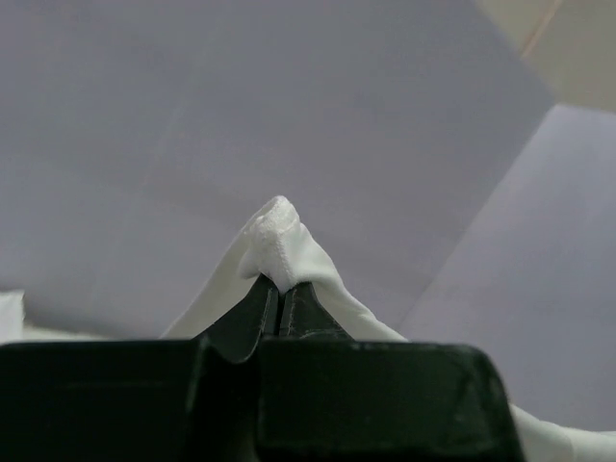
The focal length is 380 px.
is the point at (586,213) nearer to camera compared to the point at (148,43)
No

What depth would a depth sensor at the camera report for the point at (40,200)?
Approximately 63.9cm

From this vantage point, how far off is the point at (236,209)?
Approximately 77.8cm

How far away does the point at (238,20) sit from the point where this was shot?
Approximately 63.1cm

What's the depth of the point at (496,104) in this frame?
Approximately 90.7cm

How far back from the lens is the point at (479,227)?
Approximately 102.8cm

